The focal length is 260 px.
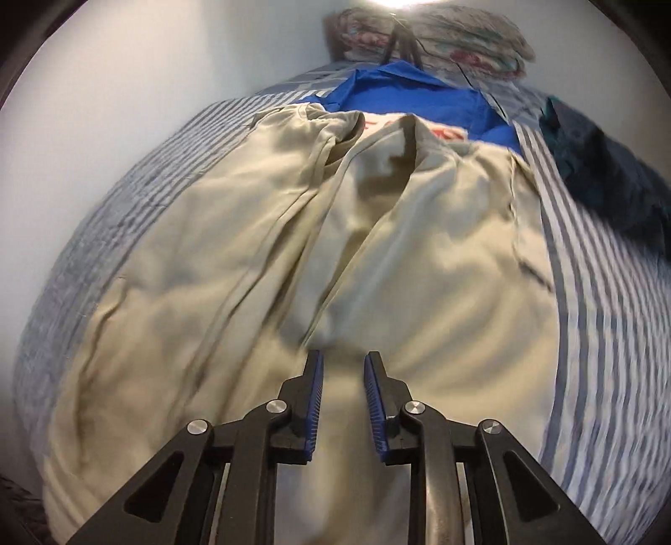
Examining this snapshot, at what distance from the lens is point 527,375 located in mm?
102

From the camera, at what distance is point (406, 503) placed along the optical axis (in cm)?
7.9

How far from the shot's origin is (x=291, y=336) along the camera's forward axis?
124mm

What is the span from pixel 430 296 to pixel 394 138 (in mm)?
133

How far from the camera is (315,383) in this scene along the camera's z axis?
92 mm

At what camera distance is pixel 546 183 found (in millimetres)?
229

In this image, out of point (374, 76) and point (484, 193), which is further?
point (374, 76)

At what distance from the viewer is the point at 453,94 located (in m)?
0.321

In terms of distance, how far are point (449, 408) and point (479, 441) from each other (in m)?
0.044

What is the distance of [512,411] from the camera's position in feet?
0.308

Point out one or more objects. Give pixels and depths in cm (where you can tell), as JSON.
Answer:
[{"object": "striped cover", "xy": [587, 315]}, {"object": "beige garment", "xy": [440, 273], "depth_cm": 13.3}, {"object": "dark garment", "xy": [607, 176]}, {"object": "blue garment", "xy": [402, 87], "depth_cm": 34.3}]

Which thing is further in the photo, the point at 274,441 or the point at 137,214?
the point at 137,214

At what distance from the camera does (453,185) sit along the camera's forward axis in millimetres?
167

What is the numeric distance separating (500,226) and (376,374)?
0.144 m

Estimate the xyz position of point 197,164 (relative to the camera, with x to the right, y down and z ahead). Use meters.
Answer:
(-0.184, -0.160, 0.271)

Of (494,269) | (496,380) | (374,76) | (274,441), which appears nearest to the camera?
(274,441)

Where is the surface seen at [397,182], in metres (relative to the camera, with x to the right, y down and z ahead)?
(0.044, -0.077, 0.177)

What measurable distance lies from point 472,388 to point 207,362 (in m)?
0.133
